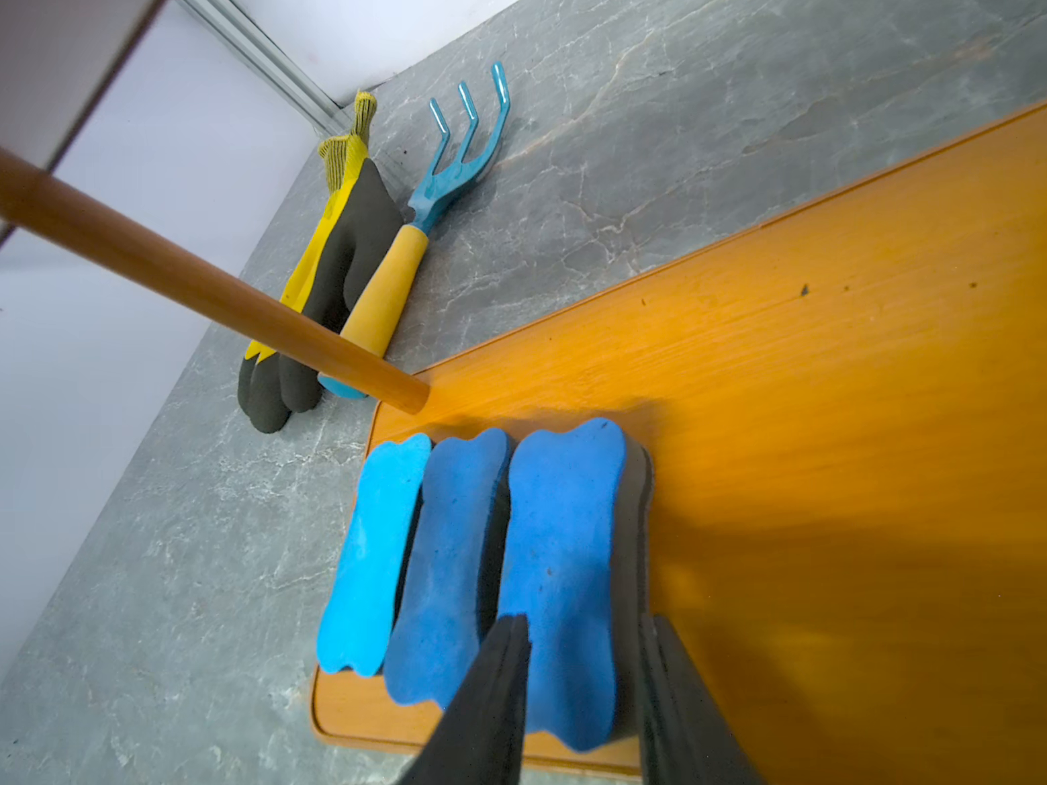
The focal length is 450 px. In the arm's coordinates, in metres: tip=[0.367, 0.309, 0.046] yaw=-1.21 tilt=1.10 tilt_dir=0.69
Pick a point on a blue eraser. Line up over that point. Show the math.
Blue eraser: at (571, 575)
Where the gripper would land: (584, 645)
Gap right in the image: about -0.002 m
Gap up in the image: about 0.014 m
Image right, in the arm's axes = (cos(yaw), sin(yaw)) = (cos(-1.21), sin(-1.21)) = (0.353, -0.936)
Image up, in the arm's axes = (-sin(yaw), cos(yaw)) = (0.936, 0.353)
Move = gap right * image right + gap up * image up = -0.002 * (0.353, -0.936) + 0.014 * (0.936, 0.353) = (0.012, 0.007) m
New position = tip + move = (0.367, 0.309) + (0.012, 0.007) = (0.379, 0.316) m
Distance to move = sqrt(0.012^2 + 0.007^2) = 0.014 m
Lined up already (within 0.02 m)? 0.014 < 0.02, so yes
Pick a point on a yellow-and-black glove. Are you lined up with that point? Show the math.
Yellow-and-black glove: at (339, 274)
Where the gripper would land: (584, 645)
Gap right in the image: about -0.180 m
Gap up in the image: about 0.194 m
Image right, in the arm's axes = (cos(yaw), sin(yaw)) = (cos(-1.21), sin(-1.21)) = (0.353, -0.936)
Image up, in the arm's axes = (-sin(yaw), cos(yaw)) = (0.936, 0.353)
Move = gap right * image right + gap up * image up = -0.180 * (0.353, -0.936) + 0.194 * (0.936, 0.353) = (0.118, 0.237) m
New position = tip + move = (0.367, 0.309) + (0.118, 0.237) = (0.485, 0.546) m
Distance to move = sqrt(0.118^2 + 0.237^2) = 0.265 m
Lined up (within 0.02 m)? 0.265 >= 0.02, so no
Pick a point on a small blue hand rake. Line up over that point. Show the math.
Small blue hand rake: at (460, 149)
Where the gripper would land: (584, 645)
Gap right in the image: about -0.112 m
Gap up in the image: about 0.282 m
Image right, in the arm's axes = (cos(yaw), sin(yaw)) = (cos(-1.21), sin(-1.21)) = (0.353, -0.936)
Image up, in the arm's axes = (-sin(yaw), cos(yaw)) = (0.936, 0.353)
Move = gap right * image right + gap up * image up = -0.112 * (0.353, -0.936) + 0.282 * (0.936, 0.353) = (0.224, 0.204) m
New position = tip + move = (0.367, 0.309) + (0.224, 0.204) = (0.591, 0.513) m
Distance to move = sqrt(0.224^2 + 0.204^2) = 0.303 m
Lined up already (within 0.02 m)? 0.303 >= 0.02, so no
